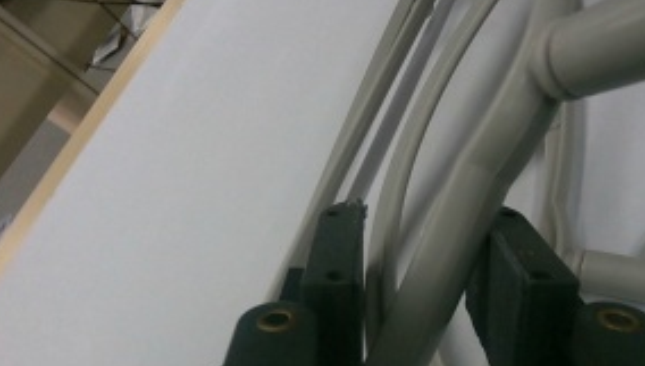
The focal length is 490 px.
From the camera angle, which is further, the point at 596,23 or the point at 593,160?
the point at 593,160

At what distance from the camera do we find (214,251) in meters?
0.26

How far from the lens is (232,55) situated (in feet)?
1.19

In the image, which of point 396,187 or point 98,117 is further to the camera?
point 98,117

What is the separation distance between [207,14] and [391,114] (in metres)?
0.24

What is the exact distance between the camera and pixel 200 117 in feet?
1.13

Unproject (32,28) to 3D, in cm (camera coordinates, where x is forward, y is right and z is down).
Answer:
(140.9, -75.9, -40.6)

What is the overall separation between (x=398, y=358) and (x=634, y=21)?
6.5 centimetres

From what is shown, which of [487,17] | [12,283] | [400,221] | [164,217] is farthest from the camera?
[12,283]

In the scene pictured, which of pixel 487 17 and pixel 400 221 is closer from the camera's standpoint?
pixel 400 221

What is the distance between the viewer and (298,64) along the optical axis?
31.2 centimetres

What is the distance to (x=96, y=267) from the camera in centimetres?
31.6

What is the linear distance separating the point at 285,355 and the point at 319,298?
0.046 ft

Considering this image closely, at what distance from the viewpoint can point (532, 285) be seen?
0.227 feet

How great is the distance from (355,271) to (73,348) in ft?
0.86

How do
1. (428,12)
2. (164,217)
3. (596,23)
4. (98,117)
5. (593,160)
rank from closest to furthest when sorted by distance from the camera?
1. (596,23)
2. (593,160)
3. (428,12)
4. (164,217)
5. (98,117)

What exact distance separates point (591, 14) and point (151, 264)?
26.5 centimetres

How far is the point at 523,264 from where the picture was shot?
7.4 centimetres

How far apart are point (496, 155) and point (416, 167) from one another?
135 millimetres

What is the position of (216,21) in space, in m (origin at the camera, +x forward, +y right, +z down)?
(0.408, -0.082, -0.127)

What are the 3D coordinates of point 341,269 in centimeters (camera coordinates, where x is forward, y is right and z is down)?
(8.1, 0.3, 1.4)

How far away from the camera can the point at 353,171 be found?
9.30 inches

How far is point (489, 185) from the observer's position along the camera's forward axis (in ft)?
0.28
